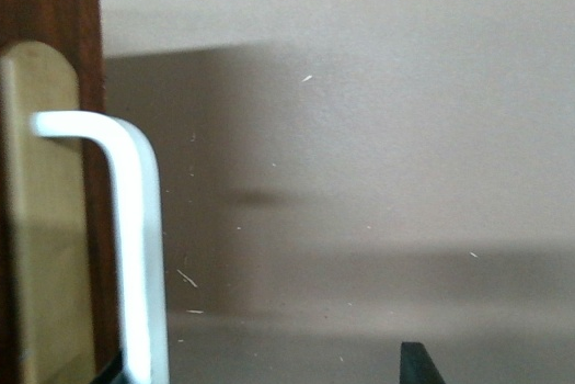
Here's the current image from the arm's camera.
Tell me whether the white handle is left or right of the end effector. left
